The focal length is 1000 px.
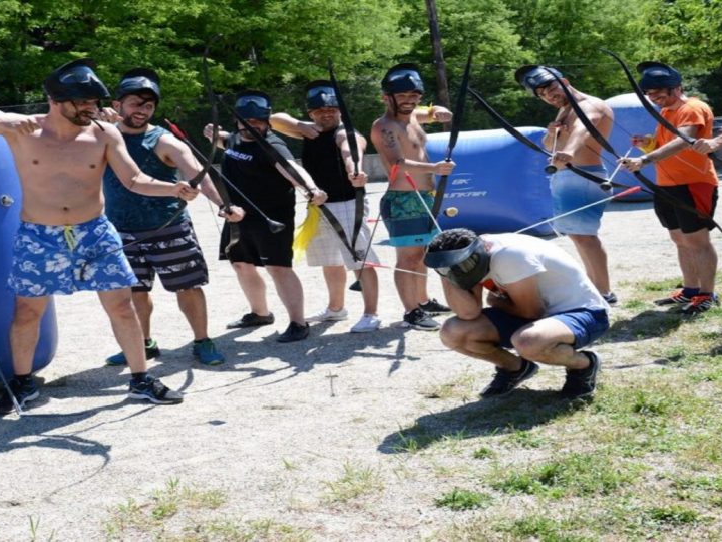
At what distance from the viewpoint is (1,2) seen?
20.6 meters

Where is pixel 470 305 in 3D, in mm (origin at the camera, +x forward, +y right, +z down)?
(4514, 498, 157)

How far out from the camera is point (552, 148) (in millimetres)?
6775

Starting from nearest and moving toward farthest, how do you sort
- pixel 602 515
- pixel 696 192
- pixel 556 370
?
pixel 602 515 → pixel 556 370 → pixel 696 192

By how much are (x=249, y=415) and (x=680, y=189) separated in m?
3.26

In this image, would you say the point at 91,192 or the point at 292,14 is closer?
the point at 91,192

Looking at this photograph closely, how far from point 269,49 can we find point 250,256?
20.6 m

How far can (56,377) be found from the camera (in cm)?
592

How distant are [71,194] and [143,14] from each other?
1981 cm

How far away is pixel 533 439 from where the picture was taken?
408 cm

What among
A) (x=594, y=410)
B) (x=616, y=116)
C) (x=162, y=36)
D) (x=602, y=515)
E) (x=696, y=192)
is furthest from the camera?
(x=162, y=36)

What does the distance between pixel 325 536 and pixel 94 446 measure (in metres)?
1.63

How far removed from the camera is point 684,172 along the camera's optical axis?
6.34m

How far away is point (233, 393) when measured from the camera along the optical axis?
532 centimetres

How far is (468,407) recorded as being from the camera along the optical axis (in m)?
4.68

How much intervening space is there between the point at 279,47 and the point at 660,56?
1011 centimetres

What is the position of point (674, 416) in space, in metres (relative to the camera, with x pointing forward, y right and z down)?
(4.22, 1.33, 0.62)

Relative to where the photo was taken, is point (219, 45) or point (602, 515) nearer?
point (602, 515)

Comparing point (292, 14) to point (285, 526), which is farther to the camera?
point (292, 14)

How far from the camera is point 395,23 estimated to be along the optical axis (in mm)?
28694

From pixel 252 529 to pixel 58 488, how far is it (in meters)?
1.02

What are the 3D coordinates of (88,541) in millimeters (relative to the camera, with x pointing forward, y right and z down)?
(3387, -922, 916)

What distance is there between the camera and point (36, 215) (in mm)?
4963
